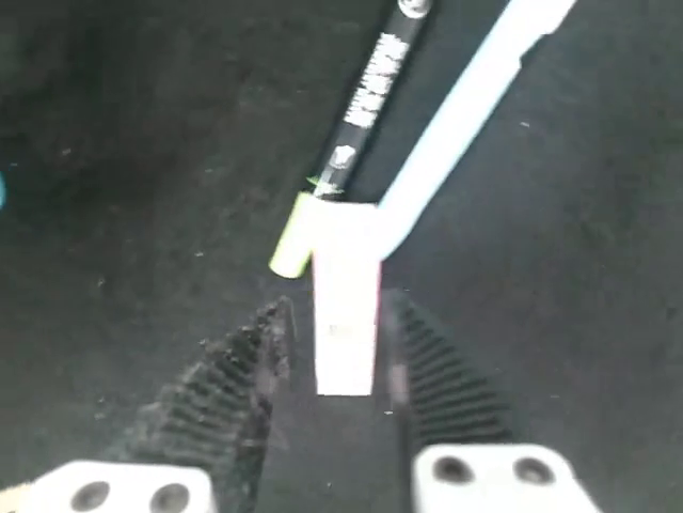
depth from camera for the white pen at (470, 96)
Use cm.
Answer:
Maybe 13.9 centimetres.
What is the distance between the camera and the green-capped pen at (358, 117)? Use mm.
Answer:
Its depth is about 140 millimetres.
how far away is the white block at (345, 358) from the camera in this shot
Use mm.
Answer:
It's about 124 millimetres away.
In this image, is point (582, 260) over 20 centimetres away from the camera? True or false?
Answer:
False.
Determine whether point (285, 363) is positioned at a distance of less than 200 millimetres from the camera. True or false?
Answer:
True.
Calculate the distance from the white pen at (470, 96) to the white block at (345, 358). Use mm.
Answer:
About 82 millimetres, straight-line.
